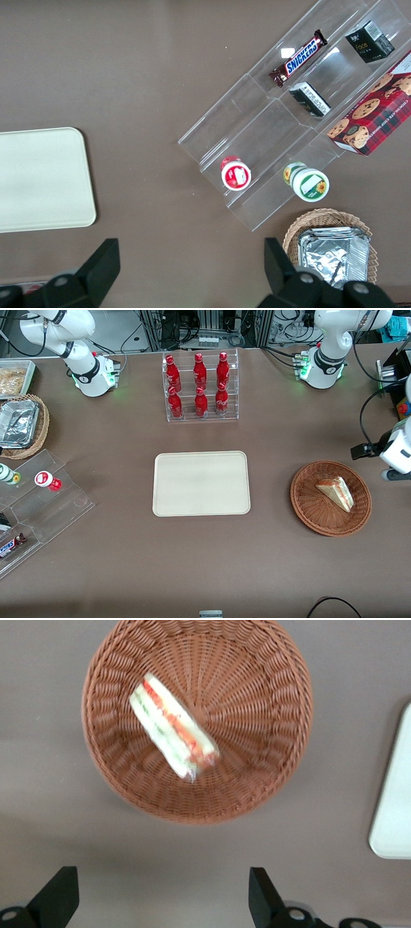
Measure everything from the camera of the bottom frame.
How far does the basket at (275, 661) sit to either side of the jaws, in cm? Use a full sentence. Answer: Laterally, the basket at (275, 661) lies away from the gripper tips by 12.3 cm to the right.
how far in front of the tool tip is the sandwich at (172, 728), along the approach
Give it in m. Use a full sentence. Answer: Along the tool axis, the sandwich at (172, 728) sits beyond the tool tip by 0.182 m.
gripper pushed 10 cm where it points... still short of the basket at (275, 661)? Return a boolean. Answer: True
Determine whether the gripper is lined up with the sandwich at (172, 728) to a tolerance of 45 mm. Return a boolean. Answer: False
